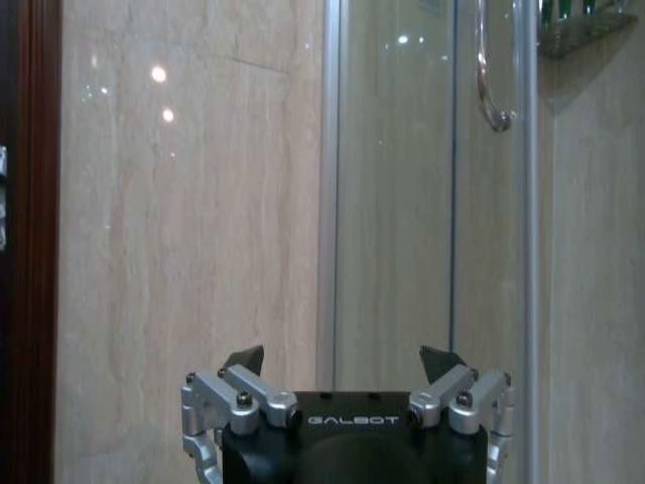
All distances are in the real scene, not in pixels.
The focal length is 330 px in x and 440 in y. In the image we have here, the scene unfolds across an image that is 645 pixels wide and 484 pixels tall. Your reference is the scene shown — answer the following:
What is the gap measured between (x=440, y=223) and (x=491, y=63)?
0.529ft

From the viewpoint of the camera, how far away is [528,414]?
0.37 m

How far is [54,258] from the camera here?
22.87 inches

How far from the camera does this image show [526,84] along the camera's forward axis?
38.0cm

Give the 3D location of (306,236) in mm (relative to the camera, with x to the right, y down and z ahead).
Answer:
(-39, -19, 782)

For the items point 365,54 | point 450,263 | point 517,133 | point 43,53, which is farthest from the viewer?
point 365,54

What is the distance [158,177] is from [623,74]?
4.218 ft

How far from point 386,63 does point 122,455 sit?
766 mm

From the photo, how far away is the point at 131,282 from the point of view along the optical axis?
0.64 metres

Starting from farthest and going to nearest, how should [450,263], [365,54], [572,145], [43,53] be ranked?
[572,145]
[365,54]
[43,53]
[450,263]

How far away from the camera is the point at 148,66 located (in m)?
0.66

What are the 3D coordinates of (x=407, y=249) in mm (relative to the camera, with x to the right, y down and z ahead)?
(136, 3, 528)

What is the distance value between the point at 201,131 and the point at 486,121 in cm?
54.5

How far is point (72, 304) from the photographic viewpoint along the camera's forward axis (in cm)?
60.8

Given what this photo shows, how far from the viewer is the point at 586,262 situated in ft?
3.38

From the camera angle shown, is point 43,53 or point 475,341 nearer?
point 475,341

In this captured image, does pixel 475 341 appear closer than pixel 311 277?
Yes

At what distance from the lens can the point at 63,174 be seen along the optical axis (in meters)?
0.60

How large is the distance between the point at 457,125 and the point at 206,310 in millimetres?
546

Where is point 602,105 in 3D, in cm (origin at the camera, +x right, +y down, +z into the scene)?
(86.5, -32.9, 100.3)

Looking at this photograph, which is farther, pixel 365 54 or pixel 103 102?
pixel 365 54

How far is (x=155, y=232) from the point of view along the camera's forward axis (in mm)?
659

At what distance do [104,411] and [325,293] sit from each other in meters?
0.48
